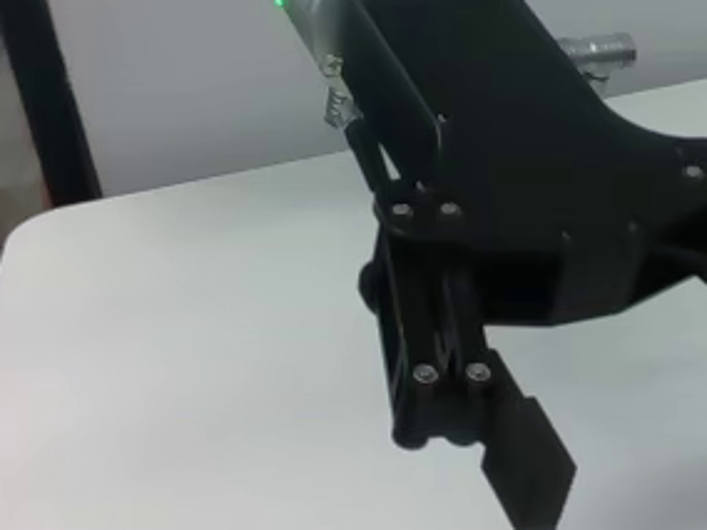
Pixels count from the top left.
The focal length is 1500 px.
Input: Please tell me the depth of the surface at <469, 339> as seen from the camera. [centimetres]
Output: 32.3 centimetres
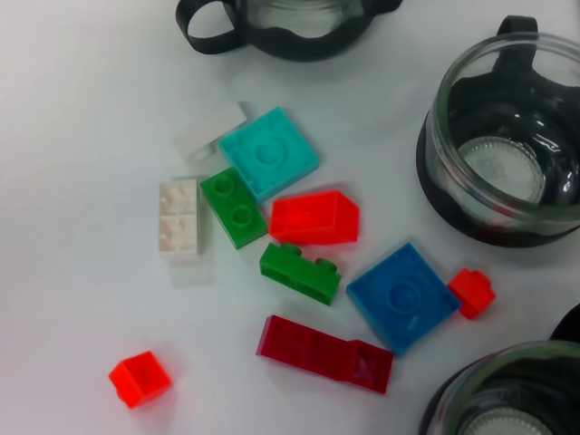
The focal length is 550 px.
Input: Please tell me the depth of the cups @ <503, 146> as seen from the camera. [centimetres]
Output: 24.2 centimetres
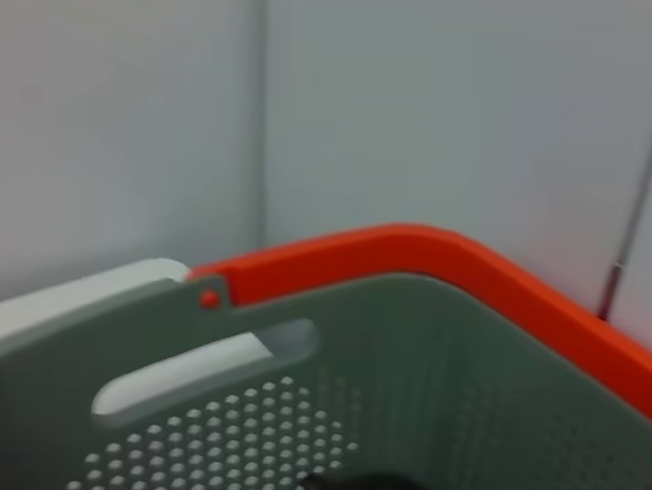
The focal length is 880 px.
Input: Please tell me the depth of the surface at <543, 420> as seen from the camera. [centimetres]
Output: 41.3 centimetres
